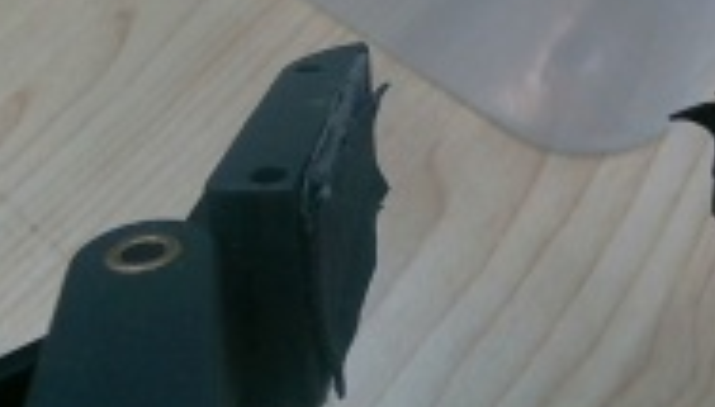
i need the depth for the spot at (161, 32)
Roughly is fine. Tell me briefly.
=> Around 225 mm.
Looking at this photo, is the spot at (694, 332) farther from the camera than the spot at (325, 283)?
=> Yes.
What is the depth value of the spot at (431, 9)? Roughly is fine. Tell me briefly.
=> Around 181 mm.
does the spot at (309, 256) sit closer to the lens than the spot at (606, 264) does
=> Yes.
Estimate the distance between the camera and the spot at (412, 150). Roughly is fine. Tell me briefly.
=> Close to 193 mm.
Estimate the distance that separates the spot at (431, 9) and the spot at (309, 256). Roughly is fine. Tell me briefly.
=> I'd say 113 mm.
